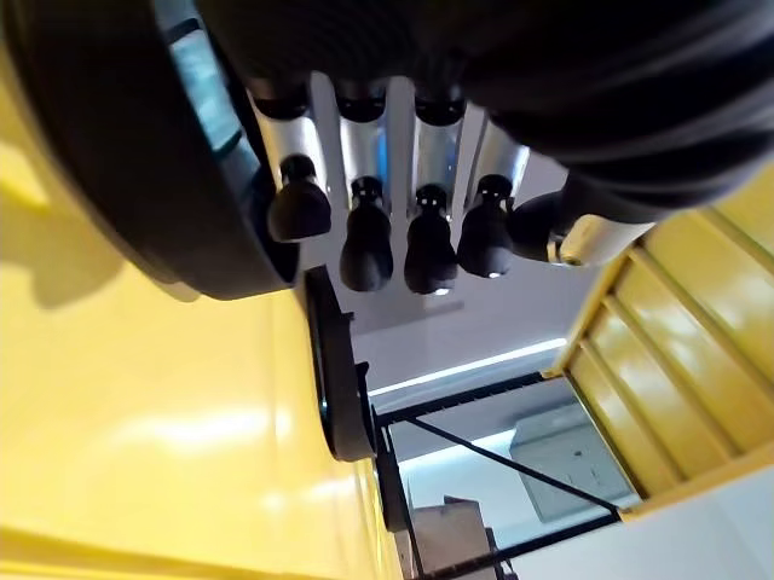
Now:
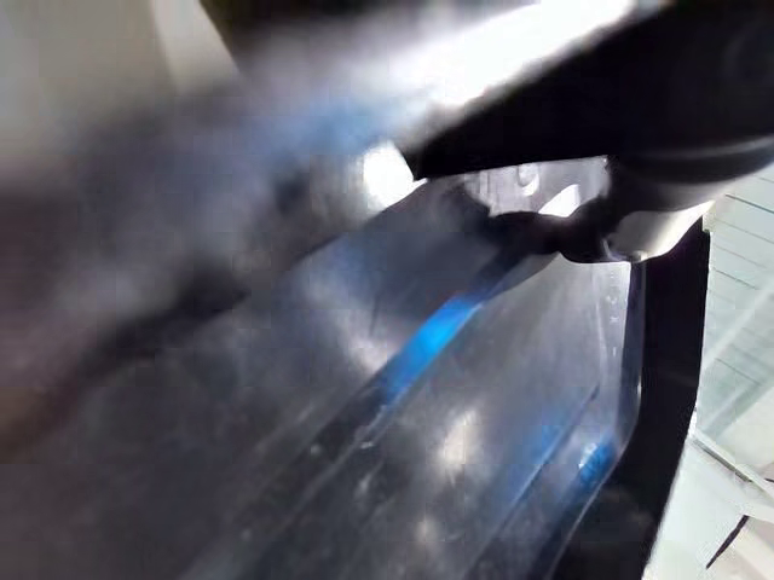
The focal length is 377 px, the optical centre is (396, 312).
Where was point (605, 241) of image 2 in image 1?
on the gripper
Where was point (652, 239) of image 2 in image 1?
moved
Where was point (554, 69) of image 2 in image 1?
moved
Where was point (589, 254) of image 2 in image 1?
on the gripper
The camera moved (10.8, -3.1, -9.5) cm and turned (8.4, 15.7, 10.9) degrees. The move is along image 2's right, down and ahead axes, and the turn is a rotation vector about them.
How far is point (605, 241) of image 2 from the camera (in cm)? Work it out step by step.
Match in image 1: it moves with the camera, so can't triangulate
Depth by eye ≈ 8.7 cm
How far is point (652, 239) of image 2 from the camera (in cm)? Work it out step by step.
Match in image 1: it moved, so can't triangulate
Depth by eye ≈ 7.5 cm
